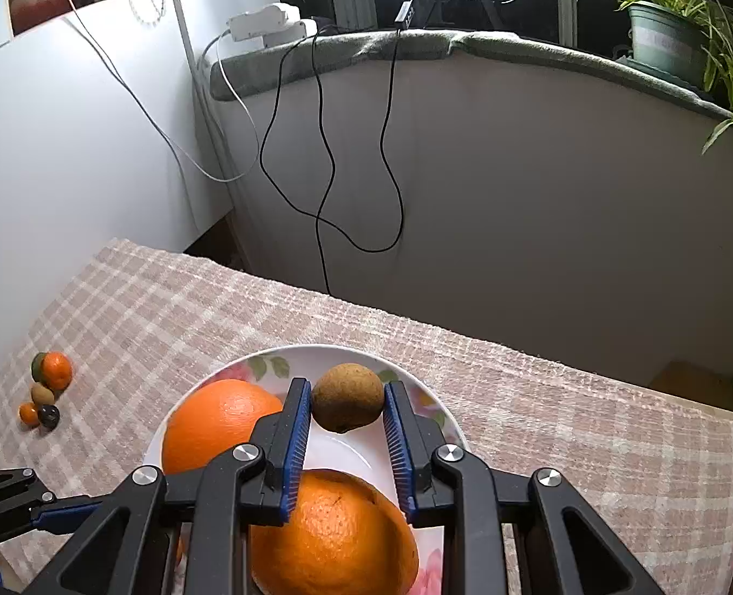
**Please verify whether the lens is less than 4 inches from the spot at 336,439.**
no

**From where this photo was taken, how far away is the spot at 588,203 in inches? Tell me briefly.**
14.3 inches from the camera.

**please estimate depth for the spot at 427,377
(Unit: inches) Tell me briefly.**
I'd estimate 8.4 inches.

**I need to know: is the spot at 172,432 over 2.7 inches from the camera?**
yes

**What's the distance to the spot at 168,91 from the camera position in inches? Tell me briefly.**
Roughly 17.0 inches.

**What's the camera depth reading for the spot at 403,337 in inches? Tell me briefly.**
Estimated at 9.4 inches.

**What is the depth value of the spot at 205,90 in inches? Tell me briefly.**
18.9 inches, roughly.

